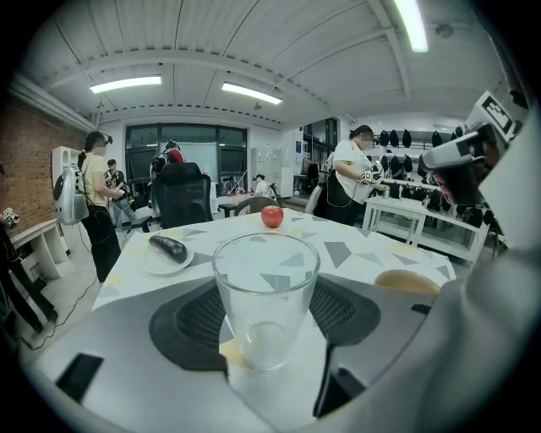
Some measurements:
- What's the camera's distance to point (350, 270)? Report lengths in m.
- Approx. 0.220 m
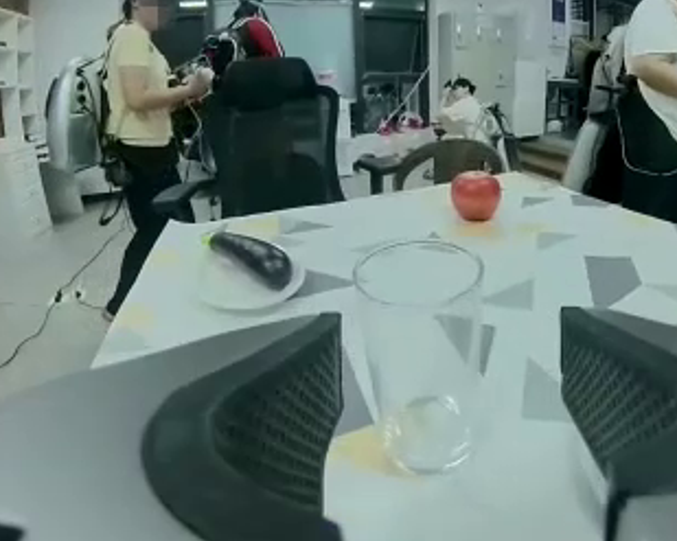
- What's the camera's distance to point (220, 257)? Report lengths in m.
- Approx. 0.462 m
